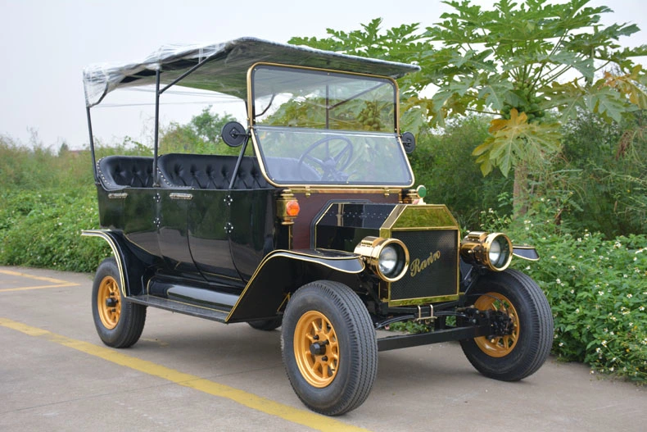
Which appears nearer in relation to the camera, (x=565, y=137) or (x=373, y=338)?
(x=373, y=338)

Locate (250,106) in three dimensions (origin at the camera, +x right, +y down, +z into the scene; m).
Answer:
(-0.53, -0.80, 5.63)

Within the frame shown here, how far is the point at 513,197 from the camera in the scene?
9062 mm

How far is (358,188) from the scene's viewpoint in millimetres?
5883

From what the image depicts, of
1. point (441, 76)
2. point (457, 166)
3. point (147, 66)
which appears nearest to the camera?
point (147, 66)

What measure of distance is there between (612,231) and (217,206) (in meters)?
4.93

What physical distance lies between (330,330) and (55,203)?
11.8m

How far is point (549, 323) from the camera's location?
533cm

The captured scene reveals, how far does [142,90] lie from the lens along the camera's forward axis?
745cm

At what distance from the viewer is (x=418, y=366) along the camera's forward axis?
609 centimetres

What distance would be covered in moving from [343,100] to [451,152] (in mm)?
4087

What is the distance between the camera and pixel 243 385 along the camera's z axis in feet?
18.0

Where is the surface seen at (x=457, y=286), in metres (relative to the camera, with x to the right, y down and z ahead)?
(0.93, 0.49, 5.39)

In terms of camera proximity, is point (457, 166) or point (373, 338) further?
point (457, 166)

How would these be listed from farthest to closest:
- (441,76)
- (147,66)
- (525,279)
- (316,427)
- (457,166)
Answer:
1. (457,166)
2. (441,76)
3. (147,66)
4. (525,279)
5. (316,427)

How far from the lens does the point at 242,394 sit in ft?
17.2

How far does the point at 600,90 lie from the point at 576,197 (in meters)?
1.31

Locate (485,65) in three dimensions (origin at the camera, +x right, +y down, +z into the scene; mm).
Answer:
(1664, -1550, 7953)

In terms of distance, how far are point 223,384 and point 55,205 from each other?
35.6ft

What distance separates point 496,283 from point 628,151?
11.7 feet

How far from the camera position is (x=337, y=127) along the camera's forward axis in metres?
6.21

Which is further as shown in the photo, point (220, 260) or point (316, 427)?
point (220, 260)

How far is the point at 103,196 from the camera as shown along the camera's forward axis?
284 inches
